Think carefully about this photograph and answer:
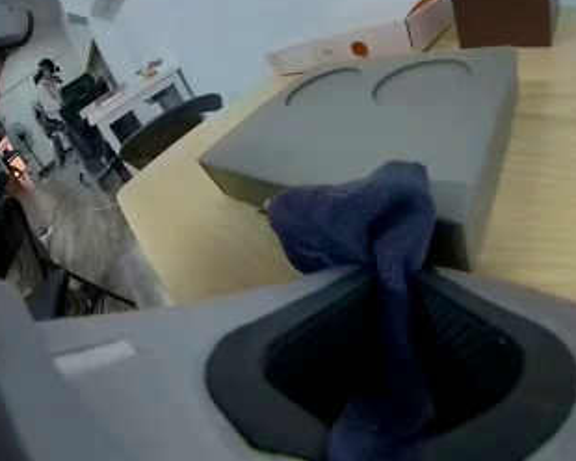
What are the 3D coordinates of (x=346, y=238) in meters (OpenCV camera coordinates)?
(0.021, 0.004, 0.108)

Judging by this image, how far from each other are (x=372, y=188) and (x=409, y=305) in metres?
0.05

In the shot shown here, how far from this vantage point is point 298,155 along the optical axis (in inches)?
7.65

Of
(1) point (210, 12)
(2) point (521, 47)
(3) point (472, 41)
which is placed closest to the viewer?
(2) point (521, 47)

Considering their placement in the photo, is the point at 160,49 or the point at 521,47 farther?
the point at 160,49

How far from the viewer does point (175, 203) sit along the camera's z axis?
1.158 feet

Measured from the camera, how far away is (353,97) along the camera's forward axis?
0.21 meters

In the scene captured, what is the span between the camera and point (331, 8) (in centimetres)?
56.1

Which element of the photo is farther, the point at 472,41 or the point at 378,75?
the point at 472,41

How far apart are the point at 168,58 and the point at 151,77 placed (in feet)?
0.61

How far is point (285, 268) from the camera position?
0.20m

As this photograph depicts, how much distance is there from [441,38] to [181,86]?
5.430 ft

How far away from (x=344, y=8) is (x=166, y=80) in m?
1.37

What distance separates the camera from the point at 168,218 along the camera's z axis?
338 mm

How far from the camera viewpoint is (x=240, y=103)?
0.52m

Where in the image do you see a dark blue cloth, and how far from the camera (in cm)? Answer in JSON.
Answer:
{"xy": [368, 257], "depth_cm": 10.6}

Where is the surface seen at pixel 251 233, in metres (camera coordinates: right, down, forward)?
(-0.029, 0.002, 0.246)

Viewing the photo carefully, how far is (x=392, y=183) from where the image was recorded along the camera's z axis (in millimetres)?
97
